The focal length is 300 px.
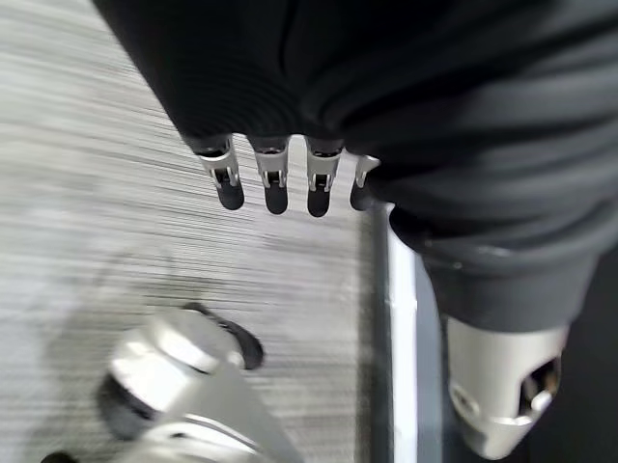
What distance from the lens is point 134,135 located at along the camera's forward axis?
1.847ft

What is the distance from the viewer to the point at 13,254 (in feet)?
1.55

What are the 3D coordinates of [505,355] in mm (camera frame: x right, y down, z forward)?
(42, 23, 67)

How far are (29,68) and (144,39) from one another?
2.287 feet

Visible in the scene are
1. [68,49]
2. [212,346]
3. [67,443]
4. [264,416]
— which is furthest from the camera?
[68,49]

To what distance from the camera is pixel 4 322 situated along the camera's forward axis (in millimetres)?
460

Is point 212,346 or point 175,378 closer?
point 175,378

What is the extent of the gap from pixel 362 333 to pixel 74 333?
53.5cm

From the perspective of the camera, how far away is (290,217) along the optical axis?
0.66 meters

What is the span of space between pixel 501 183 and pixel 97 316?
2.019 feet

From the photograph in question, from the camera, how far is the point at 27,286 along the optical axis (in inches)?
18.73

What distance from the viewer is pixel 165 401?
0.22 metres

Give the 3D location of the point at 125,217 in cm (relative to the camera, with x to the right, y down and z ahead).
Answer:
(-33.9, -5.6, 54.0)

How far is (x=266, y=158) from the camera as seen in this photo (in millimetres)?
157

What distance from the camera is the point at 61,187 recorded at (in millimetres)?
510

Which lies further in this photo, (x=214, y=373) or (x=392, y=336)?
(x=392, y=336)

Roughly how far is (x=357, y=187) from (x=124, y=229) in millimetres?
544

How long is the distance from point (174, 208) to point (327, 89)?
1.904 feet

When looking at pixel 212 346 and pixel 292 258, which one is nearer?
pixel 212 346

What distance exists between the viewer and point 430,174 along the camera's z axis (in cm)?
5.6

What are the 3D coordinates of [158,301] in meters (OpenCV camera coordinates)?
(-0.281, 0.095, 0.544)

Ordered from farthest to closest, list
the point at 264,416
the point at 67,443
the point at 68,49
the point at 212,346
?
the point at 68,49, the point at 67,443, the point at 212,346, the point at 264,416

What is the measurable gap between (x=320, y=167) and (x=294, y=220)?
51.7 centimetres
